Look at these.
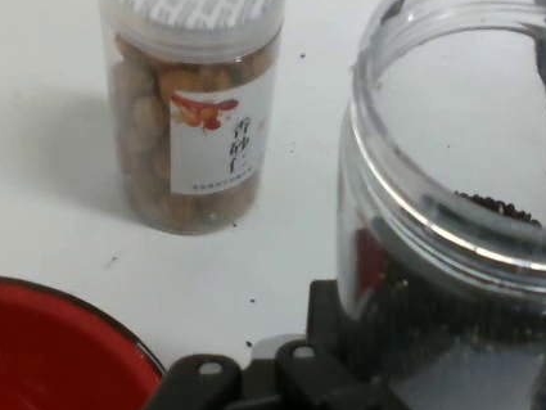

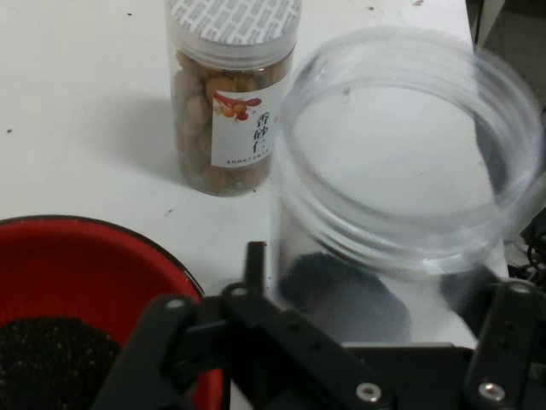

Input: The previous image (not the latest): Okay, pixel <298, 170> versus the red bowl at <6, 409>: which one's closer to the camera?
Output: The red bowl at <6, 409>, it seems.
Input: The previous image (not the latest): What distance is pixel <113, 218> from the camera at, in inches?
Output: It's 13.7 in away.
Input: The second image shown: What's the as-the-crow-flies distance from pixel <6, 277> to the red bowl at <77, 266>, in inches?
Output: Approximately 1.2 in.
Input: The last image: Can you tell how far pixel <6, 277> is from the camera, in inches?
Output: 9.3 in or so.
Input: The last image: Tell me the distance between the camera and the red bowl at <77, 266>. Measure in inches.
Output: Maybe 9.5 in.
